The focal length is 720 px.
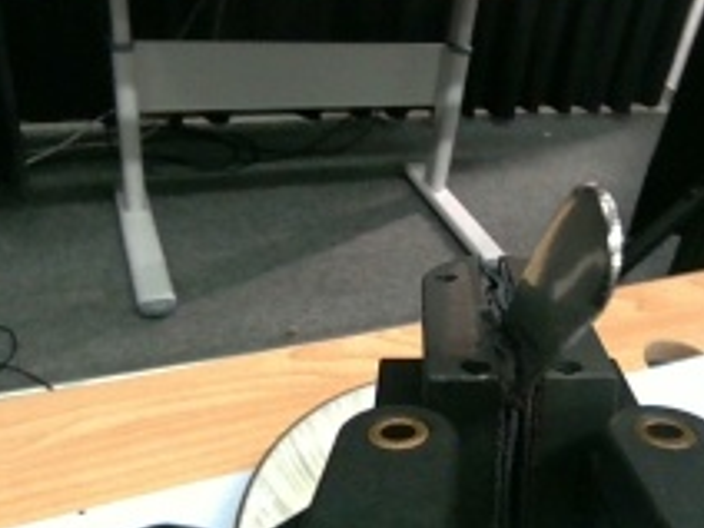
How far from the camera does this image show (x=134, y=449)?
34.3 cm

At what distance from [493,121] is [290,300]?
1290 millimetres

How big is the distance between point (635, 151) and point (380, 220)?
110.0 centimetres

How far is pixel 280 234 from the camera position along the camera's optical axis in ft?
5.54

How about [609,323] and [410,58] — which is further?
[410,58]

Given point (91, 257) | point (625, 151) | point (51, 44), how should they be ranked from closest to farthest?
point (91, 257) → point (51, 44) → point (625, 151)

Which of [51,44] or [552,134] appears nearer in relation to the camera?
[51,44]

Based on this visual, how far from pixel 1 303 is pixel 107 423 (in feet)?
3.80

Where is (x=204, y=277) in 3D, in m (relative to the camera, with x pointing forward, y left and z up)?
(1.514, 0.299, -0.029)

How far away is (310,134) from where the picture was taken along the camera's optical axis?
7.231 ft

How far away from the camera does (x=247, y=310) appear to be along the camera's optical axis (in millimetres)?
1432

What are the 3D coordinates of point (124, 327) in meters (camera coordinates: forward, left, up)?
(1.361, 0.414, -0.118)

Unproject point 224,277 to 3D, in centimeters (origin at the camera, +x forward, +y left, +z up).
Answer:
(152.0, 26.0, -2.9)

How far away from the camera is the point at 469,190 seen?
6.452 ft

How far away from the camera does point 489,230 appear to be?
70.43 inches

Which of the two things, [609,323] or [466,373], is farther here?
[609,323]

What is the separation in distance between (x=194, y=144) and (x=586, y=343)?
2.05 meters

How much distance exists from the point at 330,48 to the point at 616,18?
122.1 centimetres

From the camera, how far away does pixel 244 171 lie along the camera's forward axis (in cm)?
194.4

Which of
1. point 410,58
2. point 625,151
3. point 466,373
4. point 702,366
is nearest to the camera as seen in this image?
point 466,373

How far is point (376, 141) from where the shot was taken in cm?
221.1

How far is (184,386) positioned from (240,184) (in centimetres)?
153.4

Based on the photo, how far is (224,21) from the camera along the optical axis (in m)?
1.72
